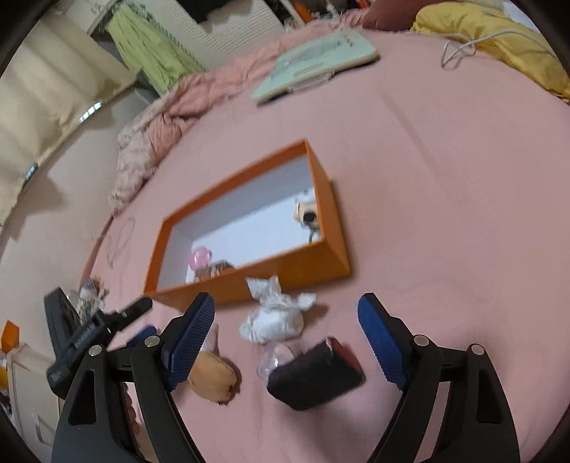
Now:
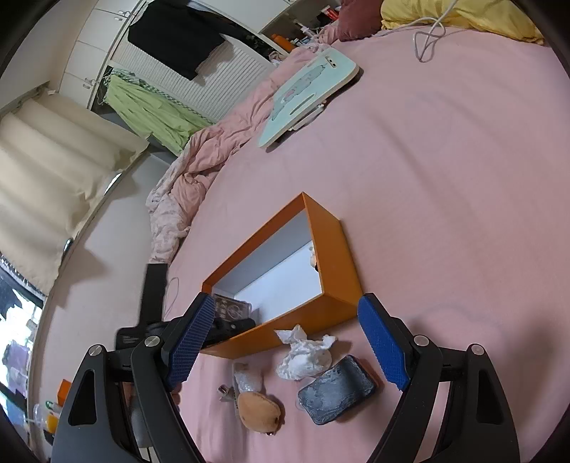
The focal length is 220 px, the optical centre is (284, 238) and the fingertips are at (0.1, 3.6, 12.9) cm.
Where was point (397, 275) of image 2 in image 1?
[389, 244]
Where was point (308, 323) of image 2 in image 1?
[284, 276]
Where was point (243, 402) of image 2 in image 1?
[196, 364]
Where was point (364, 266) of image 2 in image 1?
[354, 229]
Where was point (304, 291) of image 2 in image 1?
[283, 242]
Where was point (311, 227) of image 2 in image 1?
[312, 173]
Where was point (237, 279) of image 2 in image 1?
[200, 224]
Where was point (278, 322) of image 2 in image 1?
[251, 270]
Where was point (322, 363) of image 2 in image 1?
[294, 326]
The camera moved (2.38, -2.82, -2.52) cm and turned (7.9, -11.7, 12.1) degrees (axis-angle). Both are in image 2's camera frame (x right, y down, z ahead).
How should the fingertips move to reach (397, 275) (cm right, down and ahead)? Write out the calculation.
Same point in image 1: (389, 244)
Lens distortion: noticeable, but triangulation still works here
With the camera's turn undone = (389, 244) rotated by (-7.9, 11.7, -12.1) degrees = (454, 247)
Disparity in x = 454 − 397 = 57 px
Pixels from centre = 454 − 284 = 170 px
Depth = (focal length × move right − pixels from centre × move ahead) ÷ disparity = (220 × 2.38 − 170 × (-2.52)) ÷ 57 = (523.6 − (-428.4)) ÷ 57 = 952 ÷ 57 = 16.7 cm
Right of the camera ≈ 9.5 cm
Down from the camera ≈ 3.2 cm
Offset = (right, down, depth) − fingertips = (9.5, 3.2, 16.7) − (0.1, 3.6, 12.9) = (9.4, -0.4, 3.8) cm
Between the fingers? no
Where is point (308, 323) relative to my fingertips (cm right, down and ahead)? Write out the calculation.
Same point in image 1: (284, 276)
Lens distortion: small
With the camera's turn undone = (284, 276) rotated by (-7.9, 11.7, -12.1) degrees = (342, 304)
Disparity in x = 342 − 308 = 34 px
Pixels from centre = 342 − 284 = 58 px
Depth = (focal length × move right − pixels from centre × move ahead) ÷ disparity = (220 × 2.38 − 58 × (-2.52)) ÷ 34 = (523.6 − (-146.16)) ÷ 34 = 669.76 ÷ 34 = 19.7 cm
Right of the camera ≈ 2.2 cm
Down from the camera ≈ 8.1 cm
Offset = (right, down, depth) − fingertips = (2.2, 8.1, 19.7) − (0.1, 3.6, 12.9) = (2.1, 4.5, 6.8) cm
Between the fingers? no
